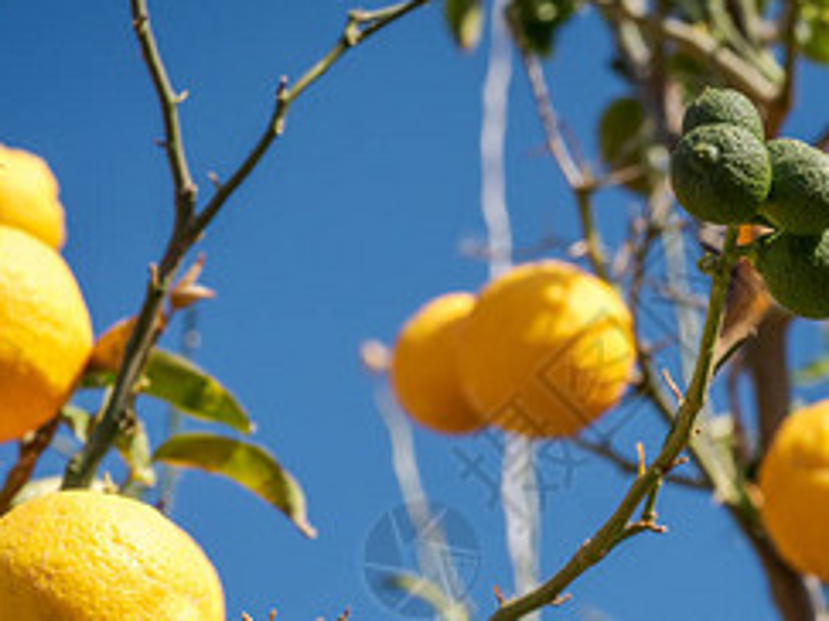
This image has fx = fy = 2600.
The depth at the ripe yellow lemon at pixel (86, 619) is 69.5 cm.
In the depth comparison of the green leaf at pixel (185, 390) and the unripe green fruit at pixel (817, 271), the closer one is the unripe green fruit.
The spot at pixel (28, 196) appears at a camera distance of 88.2 cm.
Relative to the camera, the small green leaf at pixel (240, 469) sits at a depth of 88.0 cm.
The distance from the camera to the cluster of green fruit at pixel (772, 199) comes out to 64.6 cm.
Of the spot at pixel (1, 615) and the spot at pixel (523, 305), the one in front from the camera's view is the spot at pixel (1, 615).
